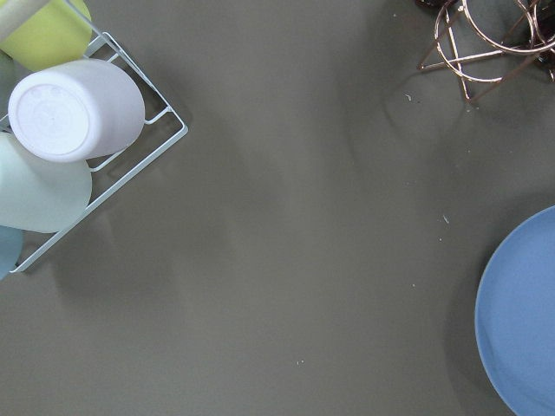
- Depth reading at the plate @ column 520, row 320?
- 39.0 centimetres.
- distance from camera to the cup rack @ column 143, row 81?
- 41.7 centimetres.
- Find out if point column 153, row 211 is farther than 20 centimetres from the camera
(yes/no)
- Yes.
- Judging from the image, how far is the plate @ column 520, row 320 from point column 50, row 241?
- 47.2 centimetres.
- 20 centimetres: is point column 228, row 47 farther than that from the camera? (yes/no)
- Yes.
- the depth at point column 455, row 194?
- 40.2 centimetres.
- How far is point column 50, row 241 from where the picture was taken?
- 40.6 centimetres.
